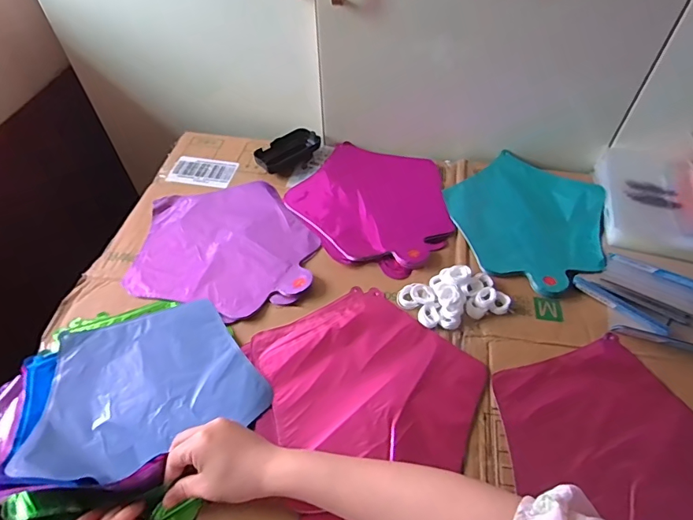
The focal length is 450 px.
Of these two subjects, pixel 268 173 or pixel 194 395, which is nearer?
pixel 194 395

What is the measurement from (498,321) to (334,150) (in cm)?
39.8

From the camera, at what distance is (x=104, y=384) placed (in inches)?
19.76

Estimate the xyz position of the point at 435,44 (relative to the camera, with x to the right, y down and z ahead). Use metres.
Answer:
(0.172, -0.419, 0.872)

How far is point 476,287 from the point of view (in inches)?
22.46

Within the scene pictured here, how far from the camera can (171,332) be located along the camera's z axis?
1.751 feet

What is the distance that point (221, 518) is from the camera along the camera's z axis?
428 mm

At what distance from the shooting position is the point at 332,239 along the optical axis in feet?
2.097

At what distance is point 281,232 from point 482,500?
418mm

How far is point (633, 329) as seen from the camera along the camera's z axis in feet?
1.781

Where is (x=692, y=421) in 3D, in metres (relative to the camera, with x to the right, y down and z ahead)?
(0.386, 0.180, 0.492)

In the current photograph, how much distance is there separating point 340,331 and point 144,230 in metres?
0.323

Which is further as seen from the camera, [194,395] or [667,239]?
[667,239]

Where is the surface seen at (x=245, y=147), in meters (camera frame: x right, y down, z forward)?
(-0.173, -0.193, 0.781)

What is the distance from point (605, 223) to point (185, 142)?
2.261 feet

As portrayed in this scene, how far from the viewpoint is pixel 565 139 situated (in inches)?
36.53

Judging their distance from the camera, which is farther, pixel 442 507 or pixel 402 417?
pixel 402 417

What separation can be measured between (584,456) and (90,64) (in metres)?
0.961

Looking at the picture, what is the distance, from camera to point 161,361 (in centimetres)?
51.4

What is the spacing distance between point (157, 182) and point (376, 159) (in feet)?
1.146

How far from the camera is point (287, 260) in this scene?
60.0 cm

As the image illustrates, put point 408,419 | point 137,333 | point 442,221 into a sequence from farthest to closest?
1. point 442,221
2. point 137,333
3. point 408,419

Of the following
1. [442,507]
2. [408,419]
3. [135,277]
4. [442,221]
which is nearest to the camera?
[442,507]
